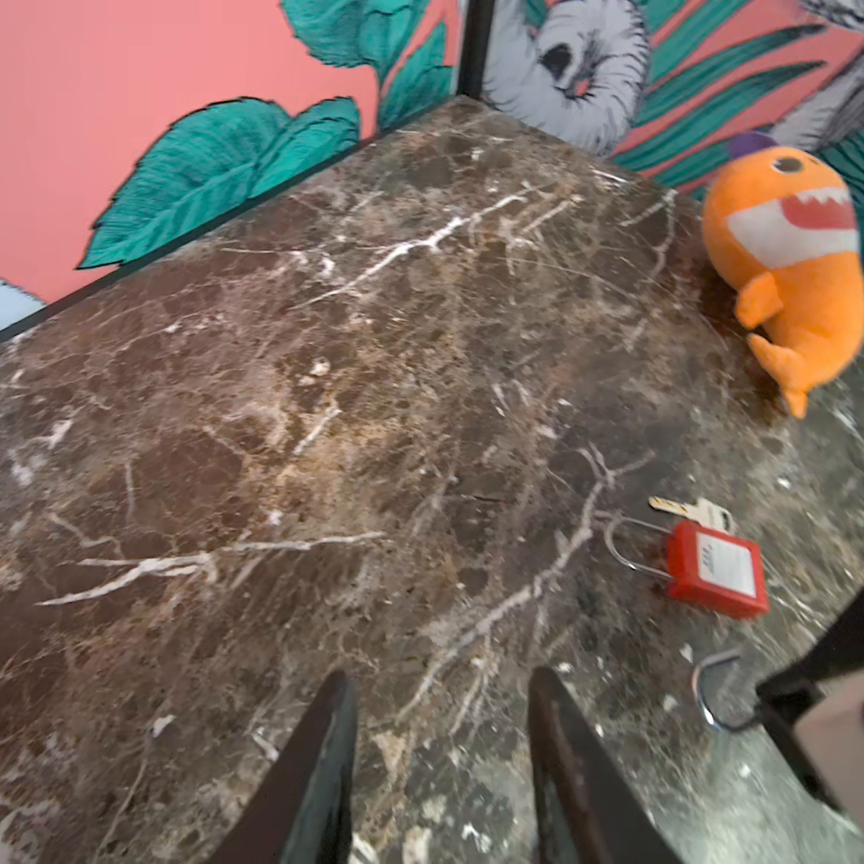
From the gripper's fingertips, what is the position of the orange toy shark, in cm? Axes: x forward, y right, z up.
(29.6, 27.8, 18.7)
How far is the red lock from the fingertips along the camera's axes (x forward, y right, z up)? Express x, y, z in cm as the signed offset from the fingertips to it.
(17.3, 15.4, -3.2)
